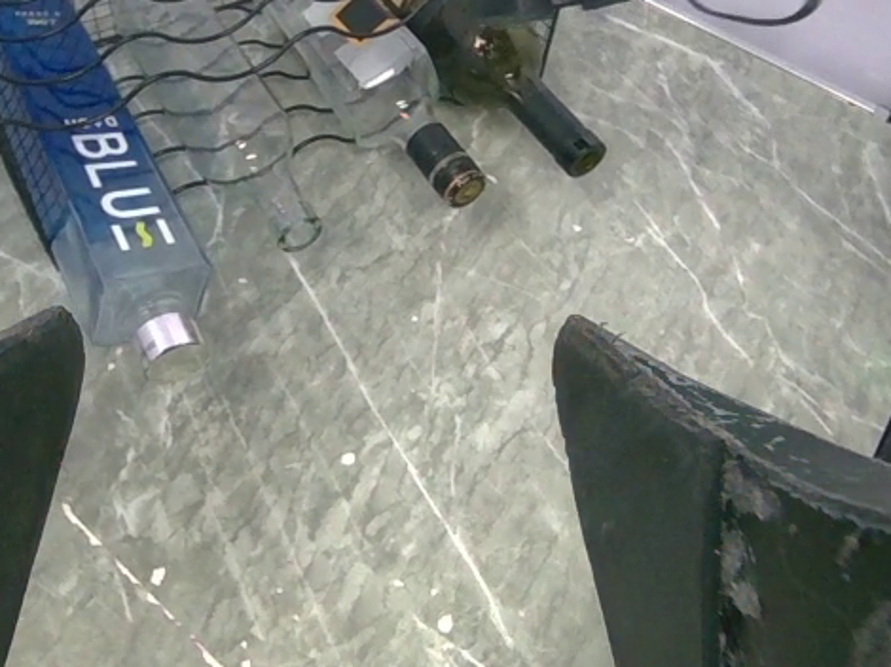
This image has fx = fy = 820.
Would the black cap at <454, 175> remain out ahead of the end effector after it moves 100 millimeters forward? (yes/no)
Yes
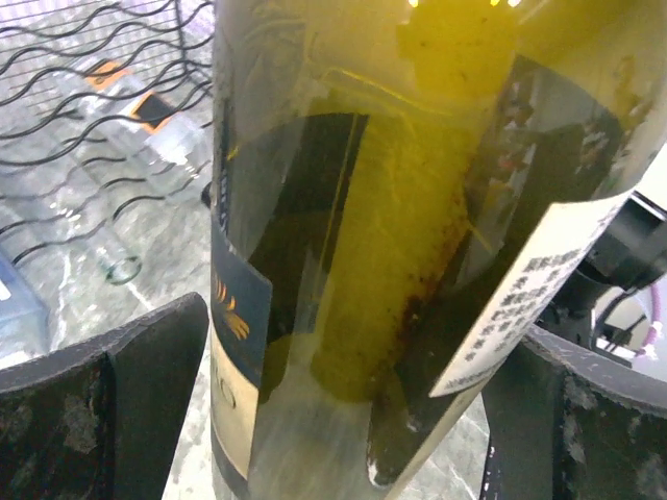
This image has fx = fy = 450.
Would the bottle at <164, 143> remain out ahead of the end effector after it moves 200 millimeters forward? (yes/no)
Yes
